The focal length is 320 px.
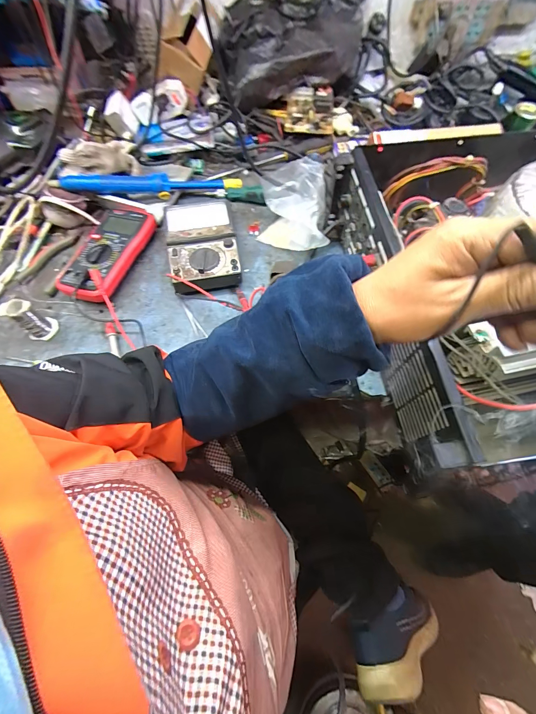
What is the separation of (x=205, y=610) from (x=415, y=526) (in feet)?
3.66

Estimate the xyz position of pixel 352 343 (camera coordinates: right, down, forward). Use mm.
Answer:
(59, -10, 222)

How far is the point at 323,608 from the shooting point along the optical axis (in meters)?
0.92

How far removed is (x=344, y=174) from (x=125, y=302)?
392 millimetres

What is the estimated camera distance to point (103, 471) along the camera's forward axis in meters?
0.23

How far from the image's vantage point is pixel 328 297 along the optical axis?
233 mm

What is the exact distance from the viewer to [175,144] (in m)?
0.60

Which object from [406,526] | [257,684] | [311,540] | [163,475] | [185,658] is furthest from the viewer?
[406,526]

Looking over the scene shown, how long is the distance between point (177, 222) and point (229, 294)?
6.70 inches

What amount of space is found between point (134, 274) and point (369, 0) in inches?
28.02

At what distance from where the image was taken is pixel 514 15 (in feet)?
2.18

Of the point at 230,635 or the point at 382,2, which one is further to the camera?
the point at 382,2

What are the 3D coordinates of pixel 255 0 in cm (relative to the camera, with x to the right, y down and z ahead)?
(-2.3, -64.1, 56.9)

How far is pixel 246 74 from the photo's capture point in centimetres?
59.4

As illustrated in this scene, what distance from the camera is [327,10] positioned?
0.61 meters

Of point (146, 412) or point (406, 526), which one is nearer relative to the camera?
point (146, 412)

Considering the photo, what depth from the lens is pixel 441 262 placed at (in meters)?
0.19

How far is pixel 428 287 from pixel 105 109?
2.362 feet

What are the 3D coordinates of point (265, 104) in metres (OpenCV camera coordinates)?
(-0.005, -0.518, 0.648)

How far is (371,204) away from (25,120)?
643 millimetres

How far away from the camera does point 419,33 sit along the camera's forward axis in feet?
2.31

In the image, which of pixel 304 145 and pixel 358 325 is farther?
pixel 304 145

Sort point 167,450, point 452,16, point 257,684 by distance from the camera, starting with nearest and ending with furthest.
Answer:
point 257,684 < point 167,450 < point 452,16
